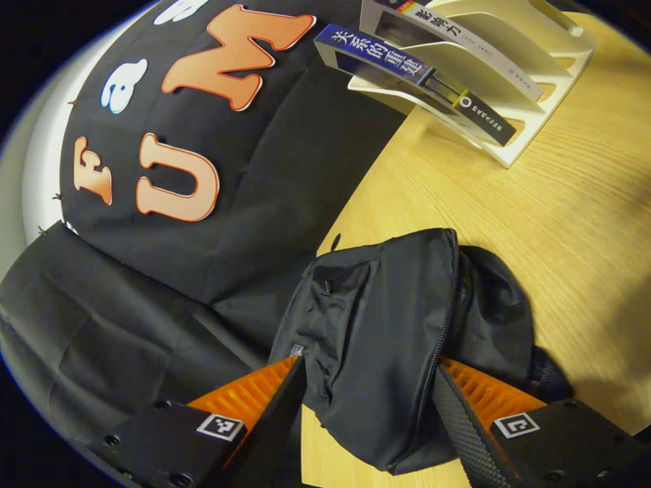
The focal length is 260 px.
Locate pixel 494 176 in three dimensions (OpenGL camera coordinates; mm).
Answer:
(175, 87, -222)

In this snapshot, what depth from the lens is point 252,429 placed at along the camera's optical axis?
65 mm

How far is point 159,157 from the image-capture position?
0.633 meters

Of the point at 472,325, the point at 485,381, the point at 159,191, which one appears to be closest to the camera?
the point at 485,381

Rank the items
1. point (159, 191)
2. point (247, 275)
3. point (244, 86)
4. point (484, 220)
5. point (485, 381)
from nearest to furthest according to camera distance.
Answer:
1. point (485, 381)
2. point (484, 220)
3. point (244, 86)
4. point (159, 191)
5. point (247, 275)

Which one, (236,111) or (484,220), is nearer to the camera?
(484,220)

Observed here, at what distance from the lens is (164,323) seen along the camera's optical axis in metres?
0.879

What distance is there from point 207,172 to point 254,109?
251 millimetres

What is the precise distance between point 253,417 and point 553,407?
114mm

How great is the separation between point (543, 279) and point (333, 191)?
67.0 centimetres

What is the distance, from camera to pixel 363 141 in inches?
26.01

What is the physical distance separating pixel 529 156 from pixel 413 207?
19.8cm

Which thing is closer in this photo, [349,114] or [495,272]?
[495,272]

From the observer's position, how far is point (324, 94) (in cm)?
57.0

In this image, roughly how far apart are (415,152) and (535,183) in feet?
1.037

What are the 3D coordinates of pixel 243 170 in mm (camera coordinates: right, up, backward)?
(-245, 246, -700)

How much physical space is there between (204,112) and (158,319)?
890mm

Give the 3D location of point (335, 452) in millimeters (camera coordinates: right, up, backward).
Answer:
(-1, -339, -253)

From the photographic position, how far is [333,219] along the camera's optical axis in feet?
2.680

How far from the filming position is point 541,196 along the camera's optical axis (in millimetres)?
156

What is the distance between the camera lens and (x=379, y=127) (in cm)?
63.6

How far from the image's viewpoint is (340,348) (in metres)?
0.289

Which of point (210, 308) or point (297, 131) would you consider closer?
point (297, 131)
